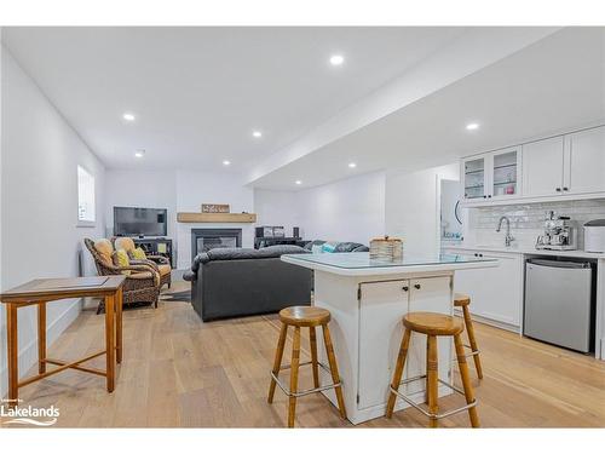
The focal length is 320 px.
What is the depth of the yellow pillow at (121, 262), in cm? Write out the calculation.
Endpoints: (119, 249), (127, 275)
True span ≈ 36.0 cm
Span in the image = √((127 − 119)² + (275 − 249)²) = 27 px
Depth = focal length × true span ÷ span in the image = 320 × 36.0 ÷ 27 = 426.7 cm
